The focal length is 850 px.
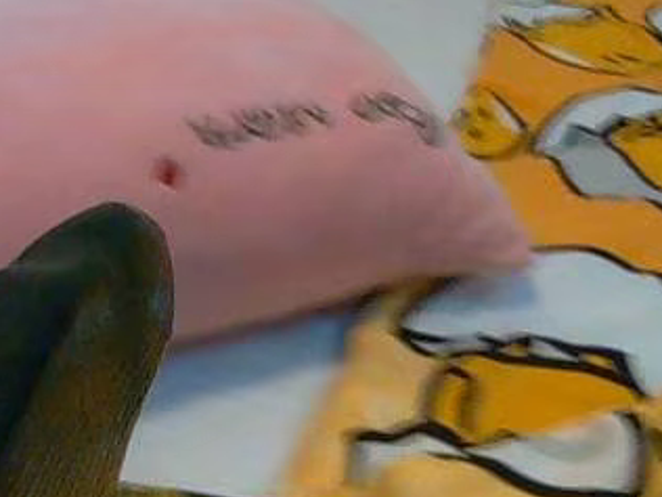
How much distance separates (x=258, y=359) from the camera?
35.3 cm

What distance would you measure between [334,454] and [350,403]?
27 mm

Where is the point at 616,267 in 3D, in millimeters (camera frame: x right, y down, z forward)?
(141, 9, 414)

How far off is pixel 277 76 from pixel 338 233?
0.219ft

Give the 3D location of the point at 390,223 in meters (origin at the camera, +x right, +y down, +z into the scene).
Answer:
(0.024, -0.010, 0.345)

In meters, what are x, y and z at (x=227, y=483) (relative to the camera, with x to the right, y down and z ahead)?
(-0.035, 0.079, 0.298)

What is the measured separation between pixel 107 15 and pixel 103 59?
3.1 centimetres

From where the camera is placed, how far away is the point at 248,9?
0.37 meters

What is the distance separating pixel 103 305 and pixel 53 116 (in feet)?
0.73

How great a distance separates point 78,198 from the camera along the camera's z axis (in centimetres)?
28.0

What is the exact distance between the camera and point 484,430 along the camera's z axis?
1.024 feet

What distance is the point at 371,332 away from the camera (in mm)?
364

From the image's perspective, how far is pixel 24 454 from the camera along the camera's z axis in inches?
2.60

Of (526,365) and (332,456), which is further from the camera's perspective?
(526,365)

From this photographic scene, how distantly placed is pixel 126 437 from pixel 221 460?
8.68 inches

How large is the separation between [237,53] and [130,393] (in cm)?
26.2

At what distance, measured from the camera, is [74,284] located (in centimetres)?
7.9

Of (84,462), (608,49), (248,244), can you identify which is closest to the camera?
(84,462)

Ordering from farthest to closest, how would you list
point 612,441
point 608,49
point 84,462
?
point 608,49 > point 612,441 > point 84,462

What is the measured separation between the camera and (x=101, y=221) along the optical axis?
95mm

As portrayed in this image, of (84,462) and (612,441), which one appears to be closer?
(84,462)

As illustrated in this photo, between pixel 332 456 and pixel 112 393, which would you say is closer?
pixel 112 393

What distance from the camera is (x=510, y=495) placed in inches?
10.42
